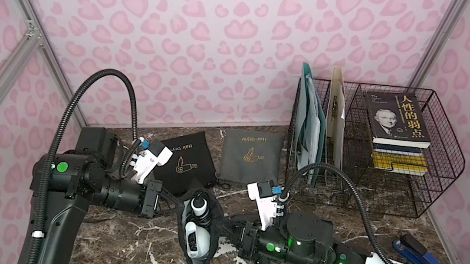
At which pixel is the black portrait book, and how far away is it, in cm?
(399, 119), 93.6 cm
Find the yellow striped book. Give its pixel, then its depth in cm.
(412, 159), 96.0 cm
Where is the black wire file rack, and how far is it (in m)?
(385, 146), 0.920 m
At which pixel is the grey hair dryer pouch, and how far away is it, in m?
(248, 157), 1.136 m
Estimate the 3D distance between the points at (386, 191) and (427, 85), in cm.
38.7
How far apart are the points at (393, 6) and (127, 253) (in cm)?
103.6
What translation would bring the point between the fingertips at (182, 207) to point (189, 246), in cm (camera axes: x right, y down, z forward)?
1.3, 8.4, 1.9
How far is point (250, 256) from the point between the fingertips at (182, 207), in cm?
16.4
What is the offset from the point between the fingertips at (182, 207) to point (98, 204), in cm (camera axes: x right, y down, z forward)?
-12.8, -2.2, -10.1
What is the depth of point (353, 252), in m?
0.559
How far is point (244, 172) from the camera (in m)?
1.090
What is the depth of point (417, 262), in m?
0.887
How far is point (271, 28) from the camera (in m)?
0.997
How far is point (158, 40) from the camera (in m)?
1.007
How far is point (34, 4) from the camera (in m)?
0.918
